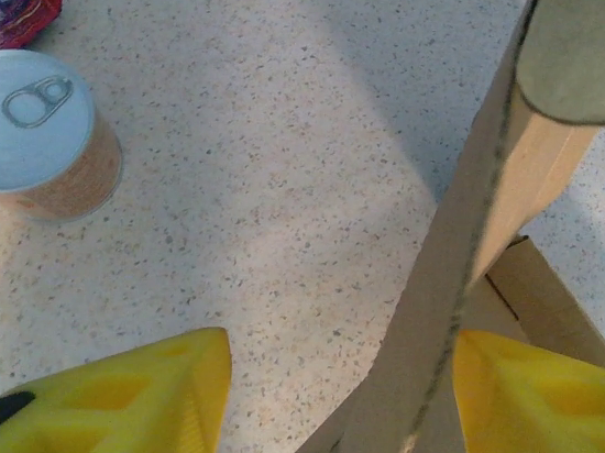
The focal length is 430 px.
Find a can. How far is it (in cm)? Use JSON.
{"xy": [40, 142], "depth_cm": 20.4}
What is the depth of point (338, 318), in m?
0.269
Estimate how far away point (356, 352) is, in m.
0.265
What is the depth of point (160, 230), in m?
0.262
